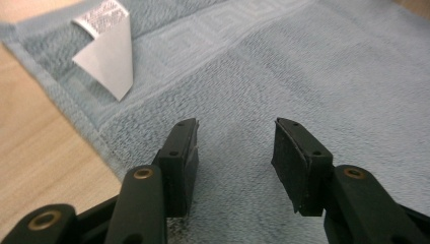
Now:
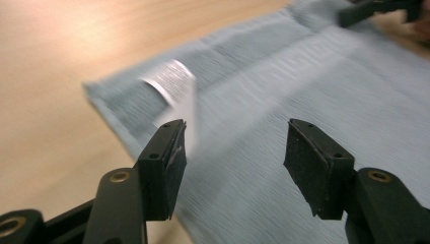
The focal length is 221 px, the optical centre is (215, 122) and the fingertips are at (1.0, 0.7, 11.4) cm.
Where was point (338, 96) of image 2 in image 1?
[302, 38]
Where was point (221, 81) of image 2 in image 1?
[169, 25]
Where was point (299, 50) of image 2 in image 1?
out of view
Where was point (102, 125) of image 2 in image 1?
[18, 69]
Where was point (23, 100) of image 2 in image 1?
out of view
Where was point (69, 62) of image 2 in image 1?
out of view
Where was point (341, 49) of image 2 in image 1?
out of view
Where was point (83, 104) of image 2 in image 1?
out of view
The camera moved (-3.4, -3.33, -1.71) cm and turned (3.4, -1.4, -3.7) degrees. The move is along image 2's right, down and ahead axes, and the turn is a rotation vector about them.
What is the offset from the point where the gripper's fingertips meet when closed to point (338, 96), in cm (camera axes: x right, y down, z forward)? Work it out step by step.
In image 1: (302, 38)
Lens distortion: small
Corrected for the turn = (302, 38) rotated by (-3.4, 1.4, 3.7) degrees = (311, 58)
Shift in y = 58 − 96 = -38 px
Pixels from centre = 58 − 122 = -64 px
Depth = (focal length × move down − pixels from centre × move ahead) / shift = (221 × (-3.33) − (-64) × (-1.71)) / (-38) = (-735.93 − 109.44) / (-38) = -845.37 / (-38) = 22.2 cm
Right of the camera = (x − centre x) × depth / focal length = (338 − 215) × 22.2 / 221 = 12.4 cm
Down from the camera = (y − centre y) × depth / focal length = (96 − 122) × 22.2 / 221 = -2.6 cm
From the fingertips = (right, down, depth) − fingertips = (12.4, -2.6, 22.2) − (1.0, 0.7, 11.4) = (11.4, -3.3, 10.8) cm
Would the fingertips close on that exact spot? no
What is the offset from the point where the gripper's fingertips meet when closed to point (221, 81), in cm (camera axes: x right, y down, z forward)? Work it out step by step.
In image 1: (169, 25)
Lens distortion: small
Corrected for the turn = (169, 25) rotated by (-3.4, 1.4, 3.7) degrees = (181, 38)
Shift in y = 38 − 81 = -43 px
Pixels from centre = 38 − 122 = -84 px
Depth = (focal length × move down − pixels from centre × move ahead) / shift = (221 × (-3.33) − (-84) × (-1.71)) / (-43) = (-735.93 − 143.64) / (-43) = -879.57 / (-43) = 20.5 cm
Right of the camera = (x − centre x) × depth / focal length = (221 − 215) × 20.5 / 221 = 0.6 cm
Down from the camera = (y − centre y) × depth / focal length = (81 − 122) × 20.5 / 221 = -3.8 cm
From the fingertips = (right, down, depth) − fingertips = (0.6, -3.8, 20.5) − (1.0, 0.7, 11.4) = (-0.4, -4.5, 9.1) cm
Would the fingertips close on that exact spot? no
